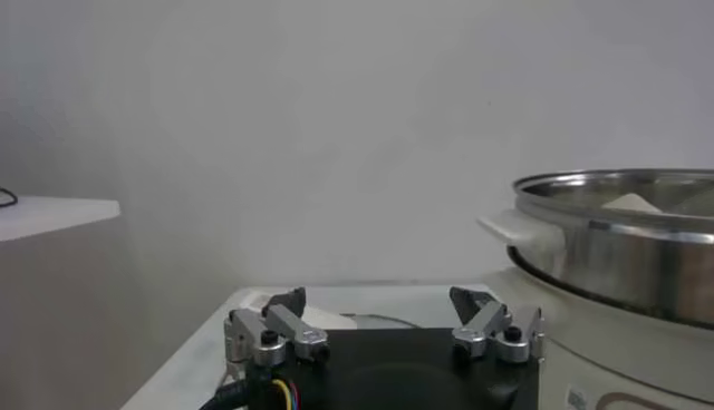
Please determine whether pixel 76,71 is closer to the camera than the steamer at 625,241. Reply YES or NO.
NO

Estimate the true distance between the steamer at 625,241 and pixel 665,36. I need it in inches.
about 20.6 in

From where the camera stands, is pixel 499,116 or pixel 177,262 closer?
pixel 499,116

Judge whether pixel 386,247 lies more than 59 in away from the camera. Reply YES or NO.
NO

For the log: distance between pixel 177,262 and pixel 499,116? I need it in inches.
about 25.9 in

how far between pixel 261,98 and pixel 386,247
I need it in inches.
about 13.7 in

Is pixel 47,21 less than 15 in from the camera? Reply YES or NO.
NO

